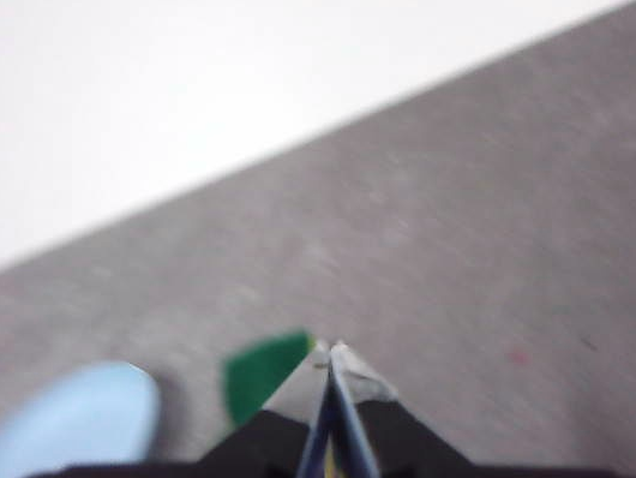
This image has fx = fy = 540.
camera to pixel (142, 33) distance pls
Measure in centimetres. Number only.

75.4

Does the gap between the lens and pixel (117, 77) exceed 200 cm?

no

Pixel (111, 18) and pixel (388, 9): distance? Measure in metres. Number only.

0.372

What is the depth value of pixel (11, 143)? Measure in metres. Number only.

0.879

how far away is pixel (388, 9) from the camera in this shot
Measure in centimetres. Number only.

69.2

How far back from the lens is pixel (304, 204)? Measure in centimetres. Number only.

62.2

